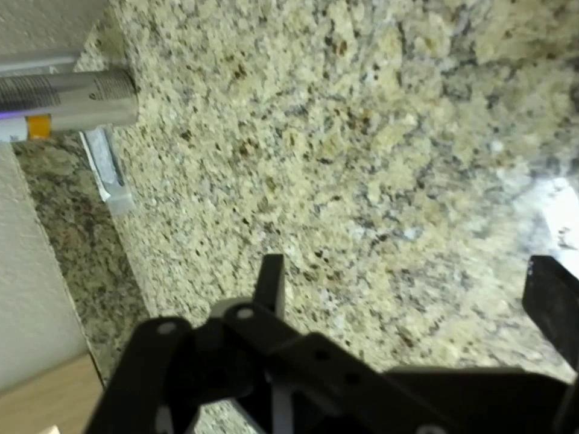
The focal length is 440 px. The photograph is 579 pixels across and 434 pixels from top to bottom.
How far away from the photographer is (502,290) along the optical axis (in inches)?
7.93

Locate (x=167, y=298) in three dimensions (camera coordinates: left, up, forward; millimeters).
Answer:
(139, -93, 521)

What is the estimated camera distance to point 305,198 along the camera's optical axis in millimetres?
289

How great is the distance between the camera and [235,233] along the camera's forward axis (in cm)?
36.6

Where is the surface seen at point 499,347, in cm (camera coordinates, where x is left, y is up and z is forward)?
(-10.4, -6.4, 21.1)

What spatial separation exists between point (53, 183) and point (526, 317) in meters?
0.551

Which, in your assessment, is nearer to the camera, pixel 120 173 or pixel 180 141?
pixel 180 141

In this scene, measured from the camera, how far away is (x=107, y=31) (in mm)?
436

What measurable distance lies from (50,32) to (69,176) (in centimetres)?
19.7

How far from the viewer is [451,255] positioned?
0.217 m

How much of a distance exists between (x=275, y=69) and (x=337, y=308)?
15.9 centimetres

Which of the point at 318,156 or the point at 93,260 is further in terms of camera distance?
the point at 93,260

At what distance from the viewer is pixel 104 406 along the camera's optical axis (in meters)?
0.086

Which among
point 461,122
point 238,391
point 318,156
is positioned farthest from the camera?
point 318,156

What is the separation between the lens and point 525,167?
177 mm

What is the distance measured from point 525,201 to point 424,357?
114 millimetres

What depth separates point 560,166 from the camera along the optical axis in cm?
16.7

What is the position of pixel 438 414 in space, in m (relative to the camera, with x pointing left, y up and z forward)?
(-0.025, -0.033, 0.072)

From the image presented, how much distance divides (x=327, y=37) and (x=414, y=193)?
9.6 cm

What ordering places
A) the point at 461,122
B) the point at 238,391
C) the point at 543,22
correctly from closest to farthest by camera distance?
the point at 238,391 < the point at 543,22 < the point at 461,122

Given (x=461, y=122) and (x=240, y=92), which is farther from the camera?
(x=240, y=92)

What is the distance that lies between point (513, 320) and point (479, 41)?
4.98 inches

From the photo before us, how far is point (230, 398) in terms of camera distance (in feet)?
0.390
